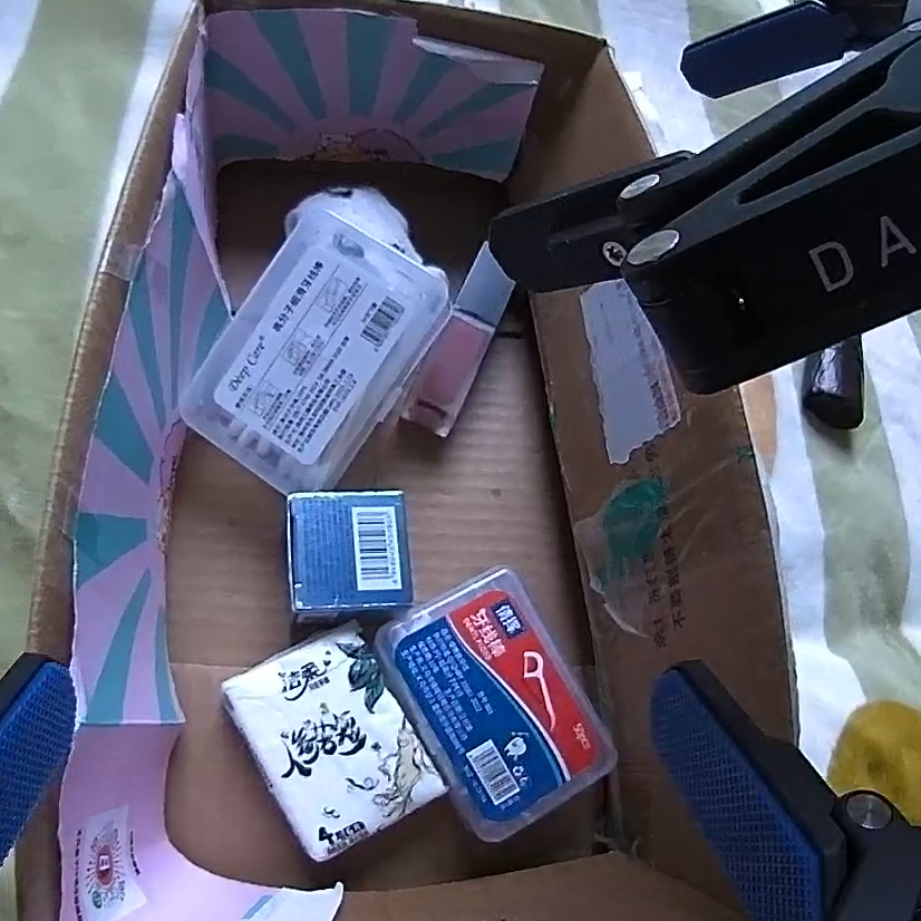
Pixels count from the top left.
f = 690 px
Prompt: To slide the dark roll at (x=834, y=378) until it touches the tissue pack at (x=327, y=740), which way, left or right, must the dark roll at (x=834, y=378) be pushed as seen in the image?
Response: left

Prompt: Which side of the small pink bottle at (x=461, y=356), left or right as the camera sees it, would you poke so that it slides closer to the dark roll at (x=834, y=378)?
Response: left

